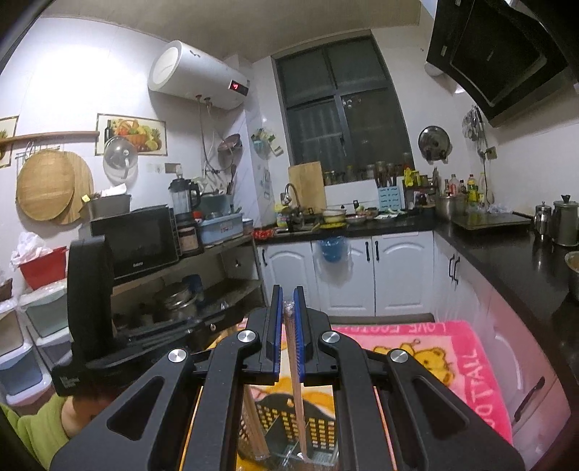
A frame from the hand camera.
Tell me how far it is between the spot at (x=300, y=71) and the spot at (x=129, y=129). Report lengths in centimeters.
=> Looks like 182.5 cm.
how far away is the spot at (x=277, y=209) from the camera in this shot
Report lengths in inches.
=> I'd say 82.2 in.
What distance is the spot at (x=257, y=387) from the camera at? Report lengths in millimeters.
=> 445 mm from the camera.
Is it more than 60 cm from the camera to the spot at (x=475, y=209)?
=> Yes
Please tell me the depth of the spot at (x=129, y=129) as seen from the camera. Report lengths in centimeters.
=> Roughly 106.3 cm from the viewpoint.
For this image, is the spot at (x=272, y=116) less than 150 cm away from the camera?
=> No
